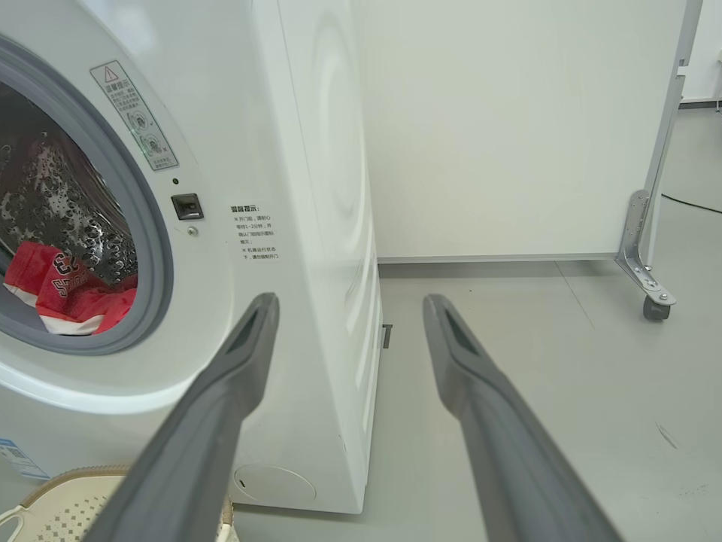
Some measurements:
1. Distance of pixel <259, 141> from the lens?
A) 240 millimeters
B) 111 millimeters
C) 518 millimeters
A
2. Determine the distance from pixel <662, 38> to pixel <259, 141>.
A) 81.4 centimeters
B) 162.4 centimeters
A
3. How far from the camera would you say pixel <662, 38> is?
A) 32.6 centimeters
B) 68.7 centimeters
B
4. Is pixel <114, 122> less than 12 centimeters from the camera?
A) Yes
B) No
B
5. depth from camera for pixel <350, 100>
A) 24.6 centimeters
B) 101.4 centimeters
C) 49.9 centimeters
C
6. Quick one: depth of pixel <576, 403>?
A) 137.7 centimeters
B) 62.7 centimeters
B
